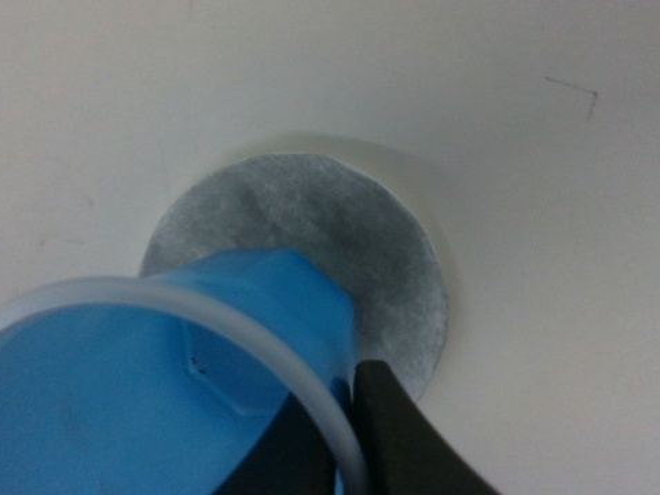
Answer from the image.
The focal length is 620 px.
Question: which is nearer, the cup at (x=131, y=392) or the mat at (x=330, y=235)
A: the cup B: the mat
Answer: A

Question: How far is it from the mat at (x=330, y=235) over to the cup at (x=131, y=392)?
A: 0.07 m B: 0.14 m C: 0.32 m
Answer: A

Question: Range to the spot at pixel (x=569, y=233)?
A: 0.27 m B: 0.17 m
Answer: B

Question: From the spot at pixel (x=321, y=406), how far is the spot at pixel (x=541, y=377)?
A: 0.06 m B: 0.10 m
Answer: B

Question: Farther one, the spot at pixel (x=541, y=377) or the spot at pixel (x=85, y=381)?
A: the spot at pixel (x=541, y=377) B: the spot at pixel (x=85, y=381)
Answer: A

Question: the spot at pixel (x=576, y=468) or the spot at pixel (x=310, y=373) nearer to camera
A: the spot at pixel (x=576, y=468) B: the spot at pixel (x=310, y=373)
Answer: B

